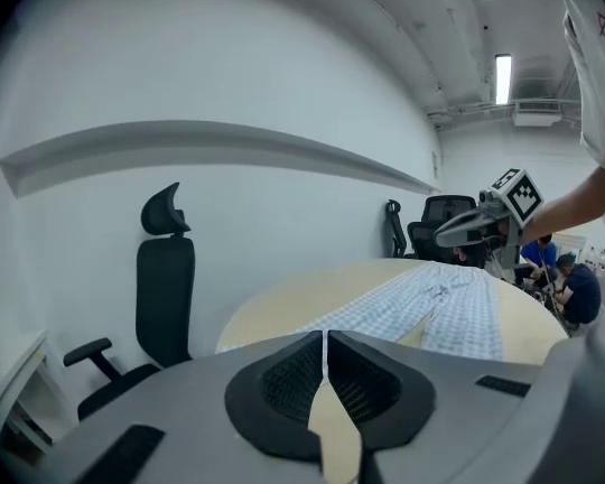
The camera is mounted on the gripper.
Along the optical axis, the spot at (350, 215) is offset behind the pants located at (449, 306) by 1.10 m.
Measured from the camera, the spot at (463, 182) is 2.75 m away.
As for the spot at (313, 296) and the spot at (185, 279), the farther away is the spot at (313, 296).
Measured in 3D, the distance from the spot at (463, 182) to the pants located at (449, 306) is 4.29 m.
Measured in 3D, the distance from the spot at (449, 148) to the spot at (185, 279) is 5.07 m.
